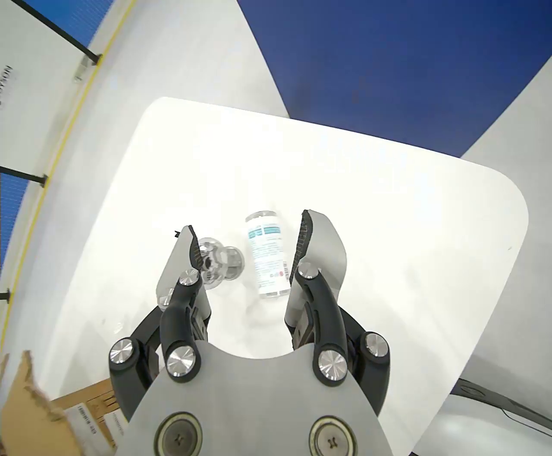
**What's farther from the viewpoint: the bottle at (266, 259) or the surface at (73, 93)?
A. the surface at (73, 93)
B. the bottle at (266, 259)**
A. the surface at (73, 93)

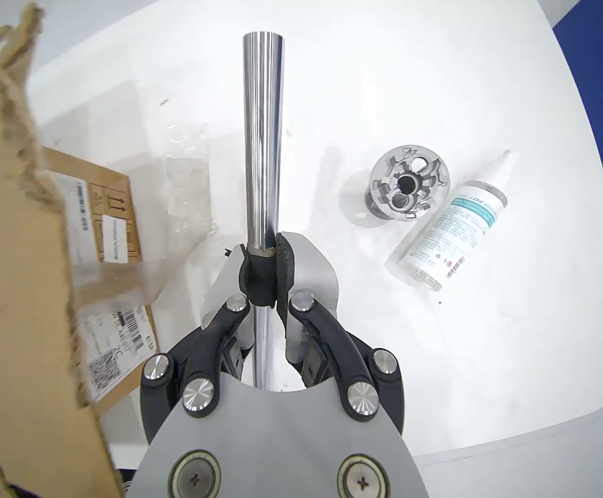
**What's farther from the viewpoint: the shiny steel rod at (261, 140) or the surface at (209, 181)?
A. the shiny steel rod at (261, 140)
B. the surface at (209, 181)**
B. the surface at (209, 181)

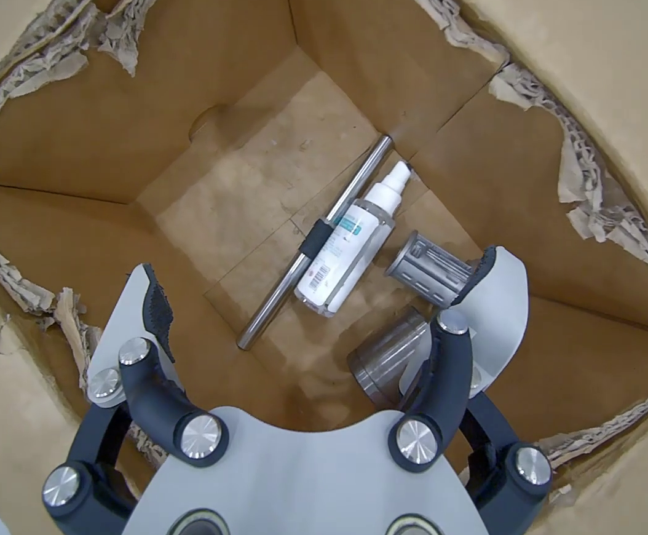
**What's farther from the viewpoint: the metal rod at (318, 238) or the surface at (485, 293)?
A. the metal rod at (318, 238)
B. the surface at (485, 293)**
A. the metal rod at (318, 238)

